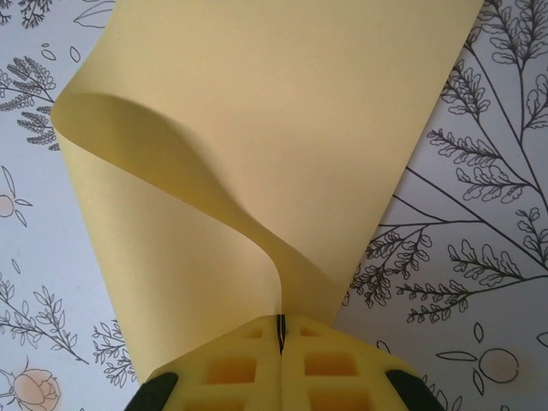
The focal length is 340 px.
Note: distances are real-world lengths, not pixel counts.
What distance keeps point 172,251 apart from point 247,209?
2.5 centimetres

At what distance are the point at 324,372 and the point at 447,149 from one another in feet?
0.203

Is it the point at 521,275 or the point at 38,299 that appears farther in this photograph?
the point at 38,299

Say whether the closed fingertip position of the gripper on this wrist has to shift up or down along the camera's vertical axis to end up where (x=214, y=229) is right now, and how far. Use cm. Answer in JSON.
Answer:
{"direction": "up", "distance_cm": 2.9}

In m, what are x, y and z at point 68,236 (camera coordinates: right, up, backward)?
(-0.069, -0.010, -0.110)

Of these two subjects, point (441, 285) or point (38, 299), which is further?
point (38, 299)

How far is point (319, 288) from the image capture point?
0.300ft

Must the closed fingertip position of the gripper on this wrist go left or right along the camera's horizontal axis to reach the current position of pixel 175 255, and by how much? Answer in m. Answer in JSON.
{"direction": "left", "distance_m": 0.031}

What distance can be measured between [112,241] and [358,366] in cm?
7.5

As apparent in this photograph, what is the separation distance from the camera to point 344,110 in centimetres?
8.8

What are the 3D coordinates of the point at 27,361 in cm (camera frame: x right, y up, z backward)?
(-8.7, -5.5, -11.6)

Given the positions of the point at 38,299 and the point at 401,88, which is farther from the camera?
the point at 38,299

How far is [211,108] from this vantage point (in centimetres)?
9.6

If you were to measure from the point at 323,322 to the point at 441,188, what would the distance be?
47 mm

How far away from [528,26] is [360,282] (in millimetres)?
76

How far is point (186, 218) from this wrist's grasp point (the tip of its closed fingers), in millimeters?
42

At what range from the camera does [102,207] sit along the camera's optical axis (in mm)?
97

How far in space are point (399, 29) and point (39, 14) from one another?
114 millimetres

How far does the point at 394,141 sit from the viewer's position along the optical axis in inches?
3.39

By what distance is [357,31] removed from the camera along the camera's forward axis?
0.282 ft

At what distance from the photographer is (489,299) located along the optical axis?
0.275 ft

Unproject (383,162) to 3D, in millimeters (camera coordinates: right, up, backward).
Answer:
(28, 11, -87)

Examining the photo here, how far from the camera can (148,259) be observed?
97mm

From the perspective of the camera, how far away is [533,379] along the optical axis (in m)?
0.082

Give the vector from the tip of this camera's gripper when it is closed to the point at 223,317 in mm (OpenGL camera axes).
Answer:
(-16, 3, -3)
